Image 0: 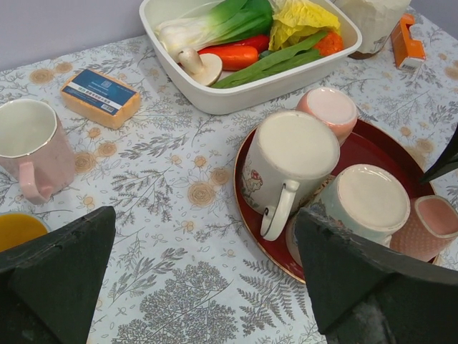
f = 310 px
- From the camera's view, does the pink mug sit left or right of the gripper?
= left
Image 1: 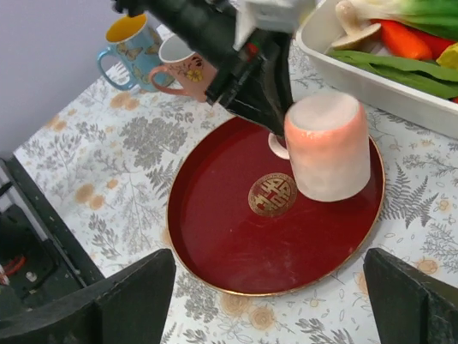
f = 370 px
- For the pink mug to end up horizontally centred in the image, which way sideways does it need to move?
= left
